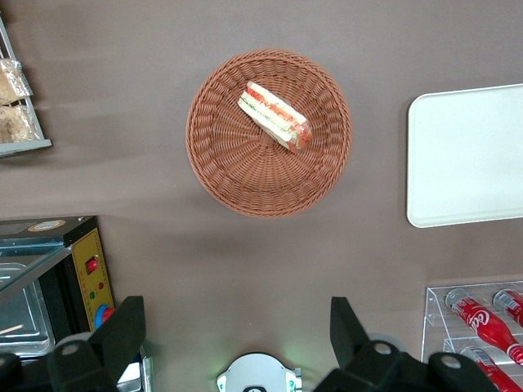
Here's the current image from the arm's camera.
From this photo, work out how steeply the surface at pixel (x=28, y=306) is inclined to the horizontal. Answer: roughly 8 deg
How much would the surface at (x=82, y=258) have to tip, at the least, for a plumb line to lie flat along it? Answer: roughly 0 deg
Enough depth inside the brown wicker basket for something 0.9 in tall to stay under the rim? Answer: yes
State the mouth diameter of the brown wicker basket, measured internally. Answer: roughly 10.8 in
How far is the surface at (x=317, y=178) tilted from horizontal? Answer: roughly 51 deg
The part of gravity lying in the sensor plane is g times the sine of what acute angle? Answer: roughly 15 deg
